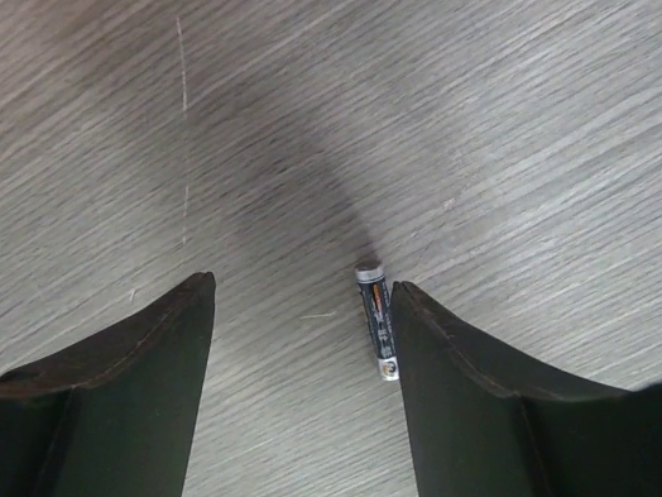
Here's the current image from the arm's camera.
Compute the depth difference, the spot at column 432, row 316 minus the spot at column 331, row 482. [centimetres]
-8.7 cm
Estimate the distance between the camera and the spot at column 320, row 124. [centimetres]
15.7 cm
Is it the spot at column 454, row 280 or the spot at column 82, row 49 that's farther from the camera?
The spot at column 454, row 280
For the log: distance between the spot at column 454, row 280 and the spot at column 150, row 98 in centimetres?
11.7 cm
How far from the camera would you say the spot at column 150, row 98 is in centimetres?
15.3 cm
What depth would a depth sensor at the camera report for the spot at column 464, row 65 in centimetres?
15.2 cm
